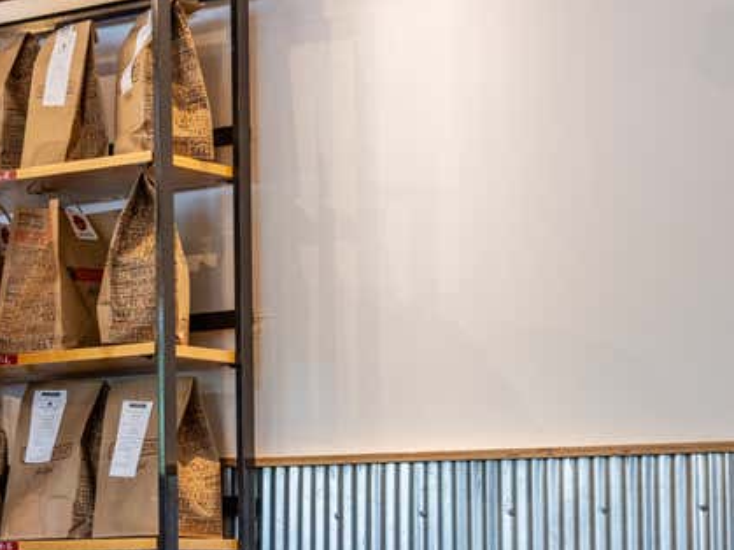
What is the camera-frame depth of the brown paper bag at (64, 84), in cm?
361.1
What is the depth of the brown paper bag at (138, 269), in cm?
343.2
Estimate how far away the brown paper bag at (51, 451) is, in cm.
363.7
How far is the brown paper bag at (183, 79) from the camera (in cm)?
351.6
